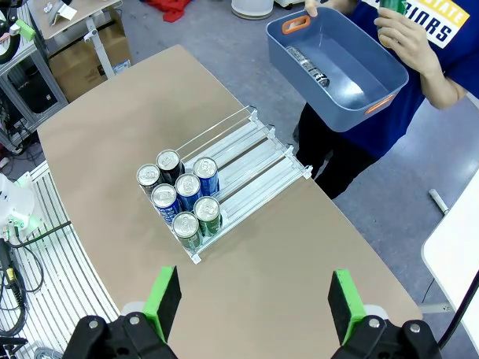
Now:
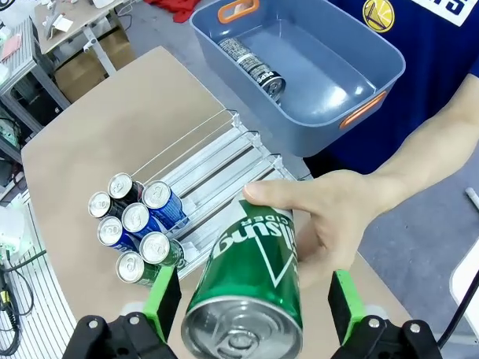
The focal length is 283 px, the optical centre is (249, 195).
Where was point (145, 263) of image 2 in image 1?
[199, 221]
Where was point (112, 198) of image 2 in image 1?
[161, 170]
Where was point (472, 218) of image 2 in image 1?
[434, 216]
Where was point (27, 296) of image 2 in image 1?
[36, 272]
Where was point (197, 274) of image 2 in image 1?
[226, 240]
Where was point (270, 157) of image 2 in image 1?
[281, 148]
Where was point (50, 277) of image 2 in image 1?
[64, 253]
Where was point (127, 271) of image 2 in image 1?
[182, 227]
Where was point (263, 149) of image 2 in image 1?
[276, 141]
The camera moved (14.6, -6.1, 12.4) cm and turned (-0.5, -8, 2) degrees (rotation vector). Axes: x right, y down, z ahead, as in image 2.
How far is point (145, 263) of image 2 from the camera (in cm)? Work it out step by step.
In image 1: (199, 221)
Lens distortion: too large to triangulate
Estimated depth ≈ 42.5 cm
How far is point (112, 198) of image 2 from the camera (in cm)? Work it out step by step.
In image 1: (161, 170)
Lens distortion: too large to triangulate
Estimated depth ≈ 48.9 cm
